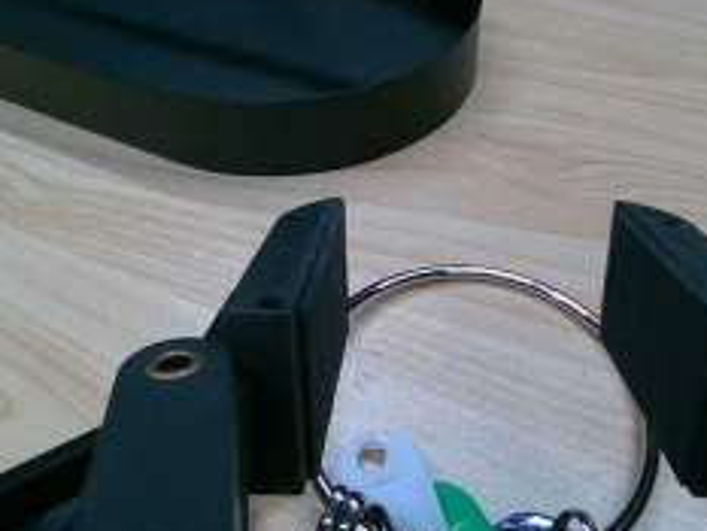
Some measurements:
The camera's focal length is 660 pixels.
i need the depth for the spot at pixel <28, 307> The spot at pixel <28, 307> sits 0.193 m from the camera.
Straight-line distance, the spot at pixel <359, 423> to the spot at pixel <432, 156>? The distance of the spot at pixel <359, 423> from the spot at pixel <432, 156> is about 0.105 m.
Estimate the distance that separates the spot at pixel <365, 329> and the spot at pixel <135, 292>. The direct distance between the spot at pixel <365, 329> and the spot at pixel <135, 292> works out to 0.067 m.
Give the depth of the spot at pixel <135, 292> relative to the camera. The distance from the camera to the spot at pixel <135, 292> is 0.194 m.
